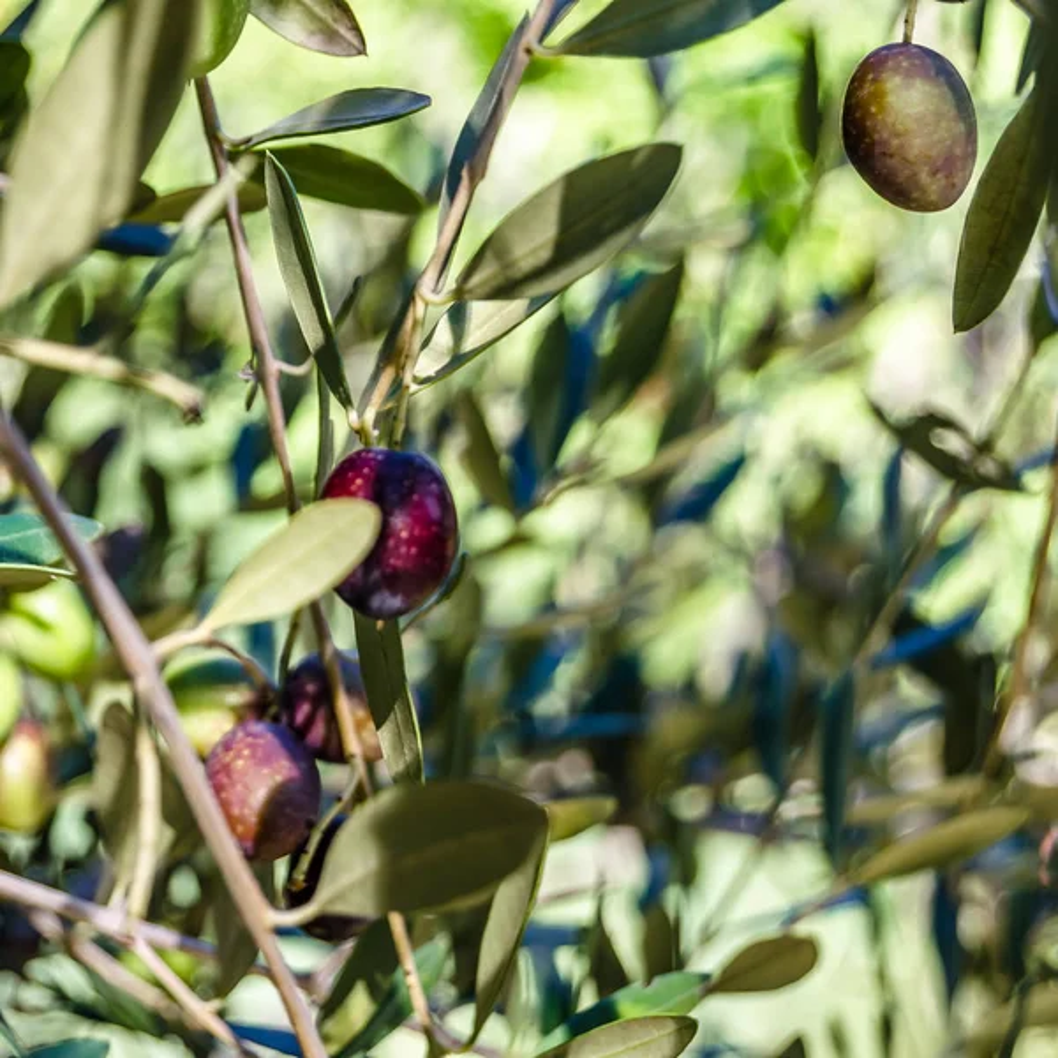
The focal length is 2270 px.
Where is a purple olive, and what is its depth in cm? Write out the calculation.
Position in the image: (401, 533)
Edges: (392, 450), (402, 614)
Size in the image = √((402 - 392)² + (614 - 450)²) = 164 px
Actual size ≈ 1.9 cm
Depth = focal length · actual size / size in the image = 2270 · 1.9 / 164 = 26.3 cm
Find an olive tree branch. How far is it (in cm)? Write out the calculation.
Position in the image: (293, 501)
Edges: (201, 78), (427, 1037)
Size in the image = √((427 - 201)² + (1037 - 78)²) = 985 px
Actual size ≈ 11.5 cm
Depth = focal length · actual size / size in the image = 2270 · 11.5 / 985 = 26.5 cm
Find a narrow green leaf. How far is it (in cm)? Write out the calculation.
Position in the image: (304, 279)
Edges: (267, 152), (344, 408)
Size in the image = √((344 - 267)² + (408 - 152)²) = 267 px
Actual size ≈ 3.1 cm
Depth = focal length · actual size / size in the image = 2270 · 3.1 / 267 = 26.4 cm
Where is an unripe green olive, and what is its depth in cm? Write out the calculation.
Position in the image: (210, 697)
Edges: (203, 653), (217, 741)
Size in the image = √((217 - 203)² + (741 - 653)²) = 89 px
Actual size ≈ 1.4 cm
Depth = focal length · actual size / size in the image = 2270 · 1.4 / 89 = 35.7 cm
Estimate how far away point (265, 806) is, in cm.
28.9
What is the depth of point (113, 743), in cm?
27.3
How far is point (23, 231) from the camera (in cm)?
21.5
